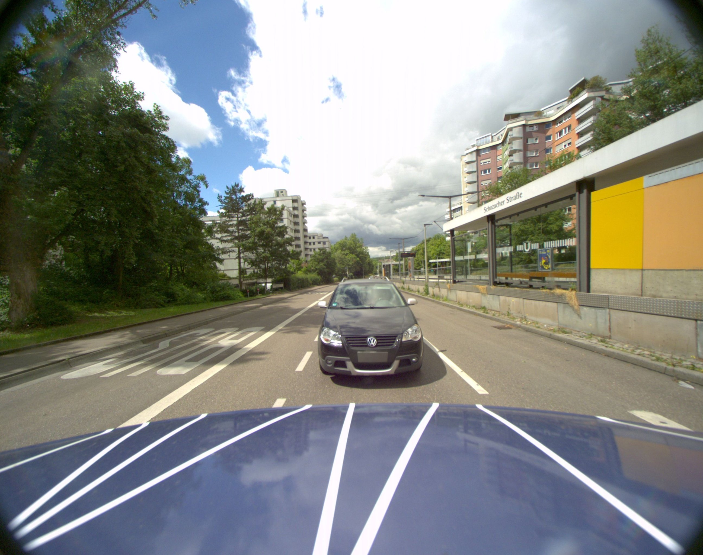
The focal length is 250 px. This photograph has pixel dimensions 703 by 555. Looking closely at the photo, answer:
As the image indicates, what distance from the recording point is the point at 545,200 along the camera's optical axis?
6.29 meters

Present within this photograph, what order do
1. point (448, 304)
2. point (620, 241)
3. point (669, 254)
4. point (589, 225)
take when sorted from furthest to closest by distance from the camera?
point (448, 304) > point (589, 225) > point (620, 241) > point (669, 254)

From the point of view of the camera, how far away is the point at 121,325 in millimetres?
8803

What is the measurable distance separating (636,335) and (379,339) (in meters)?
4.65

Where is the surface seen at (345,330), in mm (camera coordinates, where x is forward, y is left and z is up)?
(3648, 102, -740)

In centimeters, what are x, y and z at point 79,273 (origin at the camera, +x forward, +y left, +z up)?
(1442, 1599, 42)

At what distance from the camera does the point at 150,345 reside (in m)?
6.60

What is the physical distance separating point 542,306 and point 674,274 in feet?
9.21

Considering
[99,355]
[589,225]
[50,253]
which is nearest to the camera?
[589,225]

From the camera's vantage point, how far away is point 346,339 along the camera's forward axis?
3.41 metres

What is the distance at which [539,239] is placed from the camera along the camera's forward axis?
31.2m

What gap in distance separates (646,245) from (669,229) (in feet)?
1.19

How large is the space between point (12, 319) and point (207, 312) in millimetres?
5732

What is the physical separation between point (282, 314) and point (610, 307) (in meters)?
10.9

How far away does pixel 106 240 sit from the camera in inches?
373

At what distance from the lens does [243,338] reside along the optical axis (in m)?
7.25

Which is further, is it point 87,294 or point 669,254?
point 87,294

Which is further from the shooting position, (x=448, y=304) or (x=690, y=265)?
(x=448, y=304)

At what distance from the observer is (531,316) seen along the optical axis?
6833 mm

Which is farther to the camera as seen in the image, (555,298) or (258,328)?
(258,328)

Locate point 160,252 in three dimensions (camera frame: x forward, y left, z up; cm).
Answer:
(1534, 1194, 174)

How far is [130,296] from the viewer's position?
46.0ft

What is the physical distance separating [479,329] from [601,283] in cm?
295
